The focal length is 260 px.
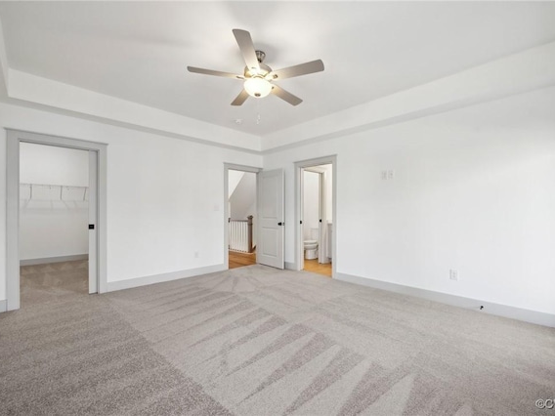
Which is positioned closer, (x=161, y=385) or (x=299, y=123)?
(x=161, y=385)

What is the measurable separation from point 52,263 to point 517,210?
8.38m

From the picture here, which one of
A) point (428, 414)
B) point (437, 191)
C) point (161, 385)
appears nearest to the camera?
point (428, 414)

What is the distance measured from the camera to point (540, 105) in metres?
2.68

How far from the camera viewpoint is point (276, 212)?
5.42 m

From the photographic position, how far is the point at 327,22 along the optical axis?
85.4 inches

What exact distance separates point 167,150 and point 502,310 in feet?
16.7

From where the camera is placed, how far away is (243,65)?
113 inches

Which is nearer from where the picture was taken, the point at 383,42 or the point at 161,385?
the point at 161,385

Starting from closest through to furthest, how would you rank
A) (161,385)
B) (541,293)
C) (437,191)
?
(161,385) → (541,293) → (437,191)

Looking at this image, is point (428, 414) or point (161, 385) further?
point (161, 385)

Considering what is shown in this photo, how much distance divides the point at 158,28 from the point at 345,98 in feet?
7.74

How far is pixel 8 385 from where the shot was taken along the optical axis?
184 centimetres

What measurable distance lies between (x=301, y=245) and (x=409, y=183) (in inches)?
93.8

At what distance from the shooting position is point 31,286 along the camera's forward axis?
4.18 meters

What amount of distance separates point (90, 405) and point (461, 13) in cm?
380

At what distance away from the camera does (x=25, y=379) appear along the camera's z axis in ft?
6.25

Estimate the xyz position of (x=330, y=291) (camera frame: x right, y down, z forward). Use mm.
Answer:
(782, 1220, 3811)

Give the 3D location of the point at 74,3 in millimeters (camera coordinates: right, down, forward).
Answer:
(-1511, -1528, 2006)

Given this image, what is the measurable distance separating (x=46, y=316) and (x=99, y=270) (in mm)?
862

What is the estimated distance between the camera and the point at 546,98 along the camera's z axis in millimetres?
2649

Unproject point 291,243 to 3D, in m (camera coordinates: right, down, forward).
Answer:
(0.29, 0.72, 5.25)

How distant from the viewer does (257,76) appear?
8.04 feet
